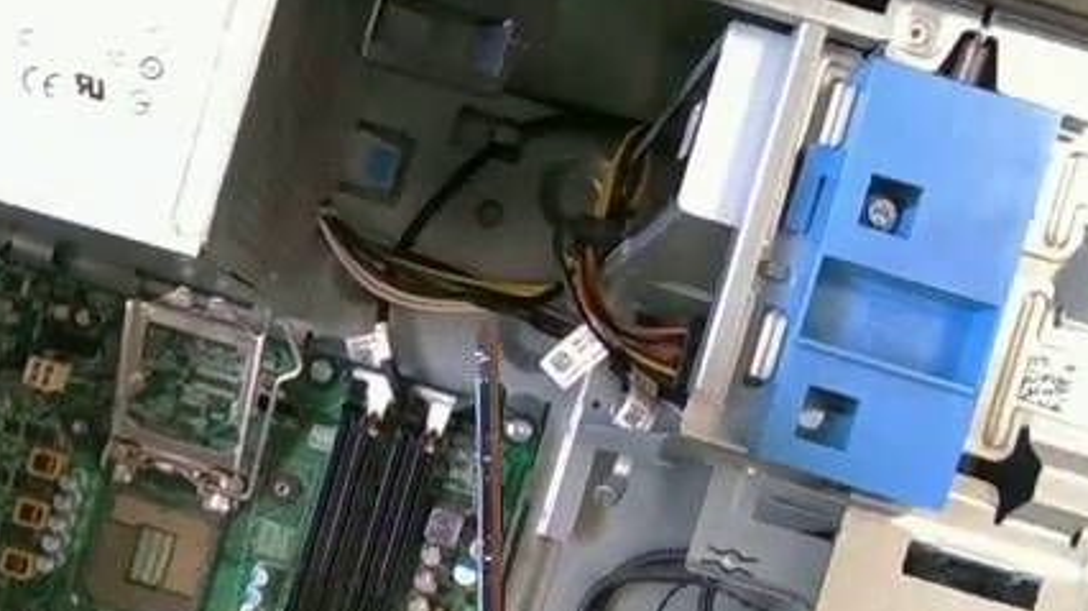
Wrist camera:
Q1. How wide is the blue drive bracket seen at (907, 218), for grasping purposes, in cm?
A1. Maybe 4.5 cm.

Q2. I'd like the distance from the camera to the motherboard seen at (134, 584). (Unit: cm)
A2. Roughly 35.5 cm.

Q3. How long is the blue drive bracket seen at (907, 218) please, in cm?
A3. Somewhere around 8.1 cm.

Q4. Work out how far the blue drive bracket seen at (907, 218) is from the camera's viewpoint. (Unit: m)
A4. It's roughly 0.199 m from the lens.

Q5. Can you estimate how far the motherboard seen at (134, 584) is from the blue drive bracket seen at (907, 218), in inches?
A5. About 10.6 in, straight-line.

